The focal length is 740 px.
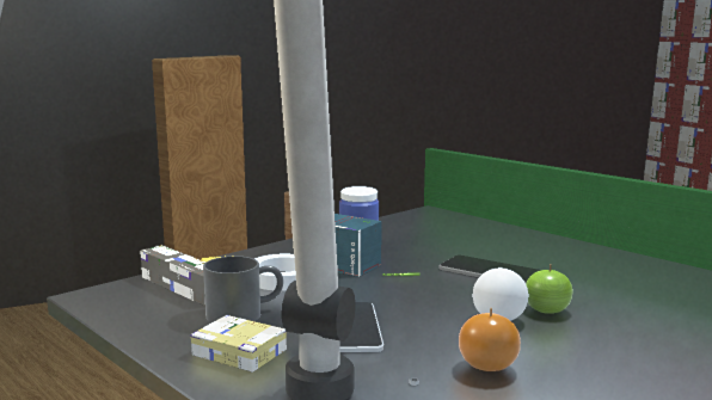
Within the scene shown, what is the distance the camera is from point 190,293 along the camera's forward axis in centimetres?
109.9

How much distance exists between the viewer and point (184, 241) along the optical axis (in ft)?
8.02

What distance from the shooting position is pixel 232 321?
949 mm

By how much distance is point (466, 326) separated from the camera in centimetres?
88.0

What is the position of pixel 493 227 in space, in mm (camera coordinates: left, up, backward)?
(-275, -56, -1511)

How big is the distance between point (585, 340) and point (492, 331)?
0.18m

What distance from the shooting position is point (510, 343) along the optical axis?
2.820 ft

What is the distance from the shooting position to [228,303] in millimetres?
999

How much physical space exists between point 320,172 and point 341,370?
8.89 inches

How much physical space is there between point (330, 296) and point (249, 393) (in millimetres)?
154

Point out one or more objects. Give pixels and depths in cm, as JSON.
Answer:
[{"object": "box", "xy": [175, 272], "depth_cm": 112.1}, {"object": "mug", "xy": [235, 288], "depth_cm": 99.6}, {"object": "ball", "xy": [501, 293], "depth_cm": 99.5}]

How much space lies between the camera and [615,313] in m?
1.07

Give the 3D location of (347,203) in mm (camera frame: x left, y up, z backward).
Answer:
(16, -7, -1302)

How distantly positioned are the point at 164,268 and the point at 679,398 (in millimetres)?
730

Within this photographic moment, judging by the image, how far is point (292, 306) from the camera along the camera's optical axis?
0.79 metres
